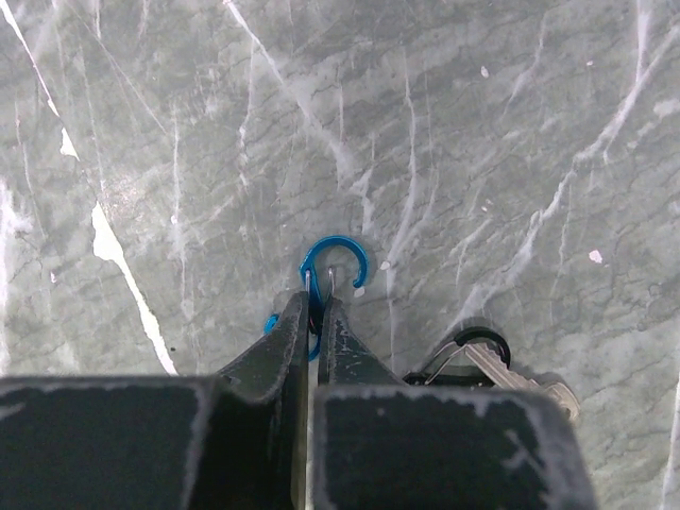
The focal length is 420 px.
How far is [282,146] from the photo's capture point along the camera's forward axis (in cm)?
14.8

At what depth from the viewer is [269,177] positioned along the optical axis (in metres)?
0.149

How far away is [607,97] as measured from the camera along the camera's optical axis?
140mm

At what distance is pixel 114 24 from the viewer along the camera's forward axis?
0.477 ft

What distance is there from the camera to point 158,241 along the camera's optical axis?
155 mm

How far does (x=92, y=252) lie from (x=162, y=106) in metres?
0.061

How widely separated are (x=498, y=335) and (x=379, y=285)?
45mm

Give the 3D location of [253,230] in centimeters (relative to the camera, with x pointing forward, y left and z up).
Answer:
(15.2, 3.1, 1.0)

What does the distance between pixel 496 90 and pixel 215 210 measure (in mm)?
107

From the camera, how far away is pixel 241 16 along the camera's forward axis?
143 mm

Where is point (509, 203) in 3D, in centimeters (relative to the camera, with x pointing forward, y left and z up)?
(14.6, -6.0, 1.9)

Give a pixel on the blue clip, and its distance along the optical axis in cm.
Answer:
(335, 260), 15.2 cm

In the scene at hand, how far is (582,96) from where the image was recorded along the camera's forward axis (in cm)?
14.0

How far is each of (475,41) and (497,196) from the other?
2.07 inches

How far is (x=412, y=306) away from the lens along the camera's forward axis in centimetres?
15.2
